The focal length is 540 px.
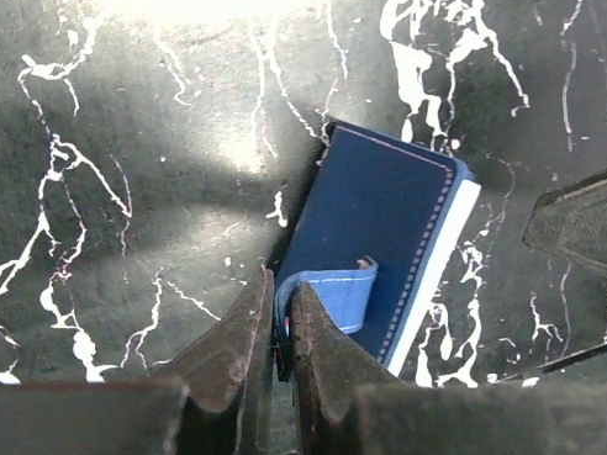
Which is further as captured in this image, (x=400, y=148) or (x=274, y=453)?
(x=274, y=453)

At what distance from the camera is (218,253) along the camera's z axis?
0.761 feet

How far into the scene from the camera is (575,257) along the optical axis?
17.8 centimetres

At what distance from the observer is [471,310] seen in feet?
0.950

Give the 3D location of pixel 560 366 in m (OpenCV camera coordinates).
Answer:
(0.157, 0.085, 0.328)

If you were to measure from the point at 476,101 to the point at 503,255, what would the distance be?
8.5 cm

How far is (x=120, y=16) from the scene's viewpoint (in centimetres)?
19.2

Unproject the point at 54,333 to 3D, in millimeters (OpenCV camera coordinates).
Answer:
(-103, 44, 218)

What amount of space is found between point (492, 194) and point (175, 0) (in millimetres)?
175

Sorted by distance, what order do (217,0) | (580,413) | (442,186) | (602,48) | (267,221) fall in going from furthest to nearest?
(602,48)
(267,221)
(217,0)
(442,186)
(580,413)

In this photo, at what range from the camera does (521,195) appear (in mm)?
279

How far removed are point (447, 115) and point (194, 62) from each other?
0.118m

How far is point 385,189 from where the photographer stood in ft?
0.615

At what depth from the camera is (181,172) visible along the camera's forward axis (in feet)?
0.709

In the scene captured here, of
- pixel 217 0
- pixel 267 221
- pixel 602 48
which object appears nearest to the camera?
pixel 217 0

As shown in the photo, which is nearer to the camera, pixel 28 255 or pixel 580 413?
pixel 580 413

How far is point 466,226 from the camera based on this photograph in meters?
0.272

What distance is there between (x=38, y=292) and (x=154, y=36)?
0.111m

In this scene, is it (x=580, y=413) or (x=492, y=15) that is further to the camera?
(x=492, y=15)

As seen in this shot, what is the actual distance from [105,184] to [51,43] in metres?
0.054

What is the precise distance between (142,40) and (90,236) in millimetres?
79

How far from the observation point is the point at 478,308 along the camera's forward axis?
0.291 meters

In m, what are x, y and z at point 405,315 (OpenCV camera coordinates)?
(0.033, 0.028, 0.173)
